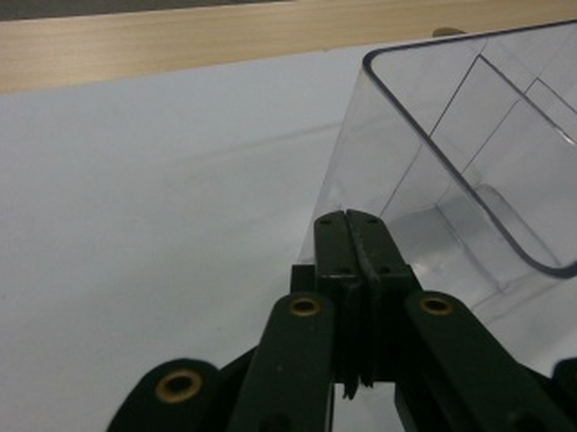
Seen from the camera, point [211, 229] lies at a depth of 17.5 cm.
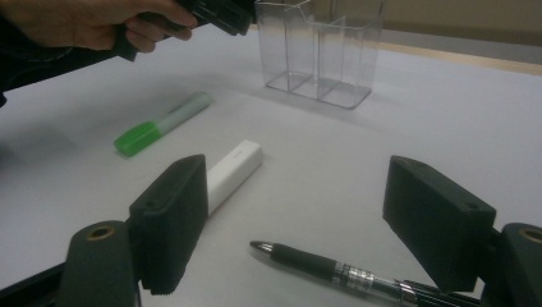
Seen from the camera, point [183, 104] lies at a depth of 31.7 cm.
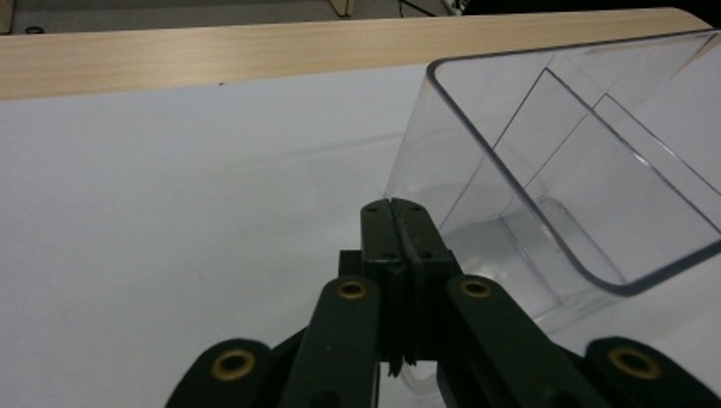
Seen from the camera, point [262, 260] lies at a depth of 15.9 cm.
